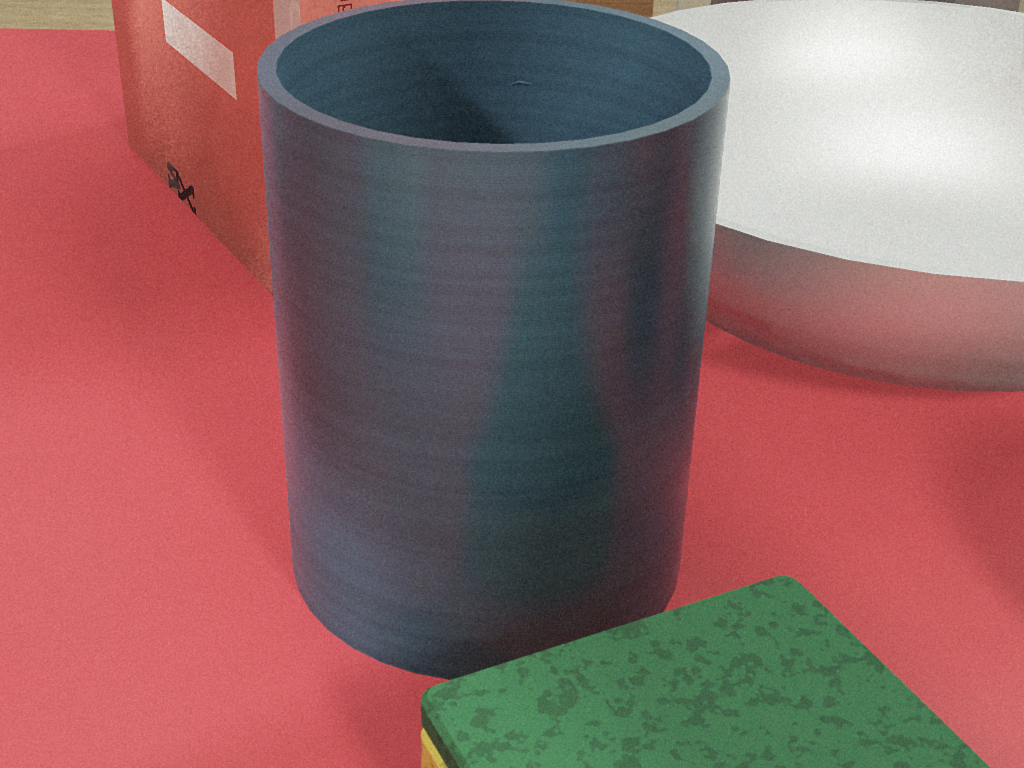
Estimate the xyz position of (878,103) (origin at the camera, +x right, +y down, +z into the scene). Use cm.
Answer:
(11.2, -8.6, 44.0)

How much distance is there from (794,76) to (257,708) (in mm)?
276

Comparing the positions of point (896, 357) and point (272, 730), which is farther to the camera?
point (896, 357)

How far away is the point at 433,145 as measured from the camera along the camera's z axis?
20.4 cm

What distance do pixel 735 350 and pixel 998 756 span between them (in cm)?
13.9

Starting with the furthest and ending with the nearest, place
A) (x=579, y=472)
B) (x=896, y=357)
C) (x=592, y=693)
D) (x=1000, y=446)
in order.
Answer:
(x=1000, y=446) → (x=896, y=357) → (x=579, y=472) → (x=592, y=693)

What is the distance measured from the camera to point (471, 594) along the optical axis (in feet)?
0.802

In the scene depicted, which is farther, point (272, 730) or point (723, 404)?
point (723, 404)

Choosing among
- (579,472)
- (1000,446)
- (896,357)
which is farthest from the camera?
(1000,446)

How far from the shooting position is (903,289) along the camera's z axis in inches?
11.11

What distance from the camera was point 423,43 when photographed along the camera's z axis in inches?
10.54

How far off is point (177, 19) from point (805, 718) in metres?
0.266

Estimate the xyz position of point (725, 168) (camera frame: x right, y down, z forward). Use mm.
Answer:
(63, -63, 423)

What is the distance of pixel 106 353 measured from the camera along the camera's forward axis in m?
0.350

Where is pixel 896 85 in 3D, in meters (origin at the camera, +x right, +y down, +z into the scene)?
(0.118, -0.091, 0.440)

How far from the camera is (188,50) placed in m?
0.386

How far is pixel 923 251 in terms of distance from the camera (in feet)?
1.314

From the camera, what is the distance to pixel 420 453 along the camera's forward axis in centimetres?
23.1

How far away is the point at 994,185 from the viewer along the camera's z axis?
16.65 inches

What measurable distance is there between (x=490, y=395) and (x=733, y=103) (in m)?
0.236

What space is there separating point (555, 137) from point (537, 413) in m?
0.074

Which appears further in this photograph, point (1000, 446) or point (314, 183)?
point (1000, 446)

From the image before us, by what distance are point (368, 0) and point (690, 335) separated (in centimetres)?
12.6
